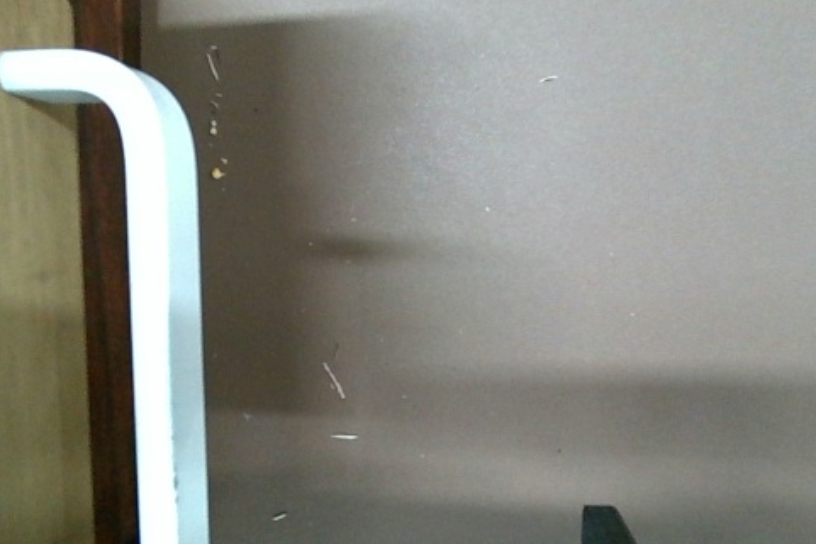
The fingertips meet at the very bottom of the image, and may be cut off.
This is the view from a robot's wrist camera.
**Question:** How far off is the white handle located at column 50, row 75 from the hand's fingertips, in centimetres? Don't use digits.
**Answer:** Twelve centimetres

